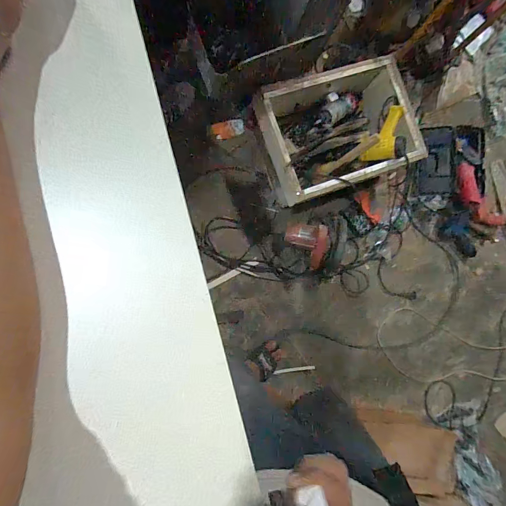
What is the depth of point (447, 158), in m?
1.292
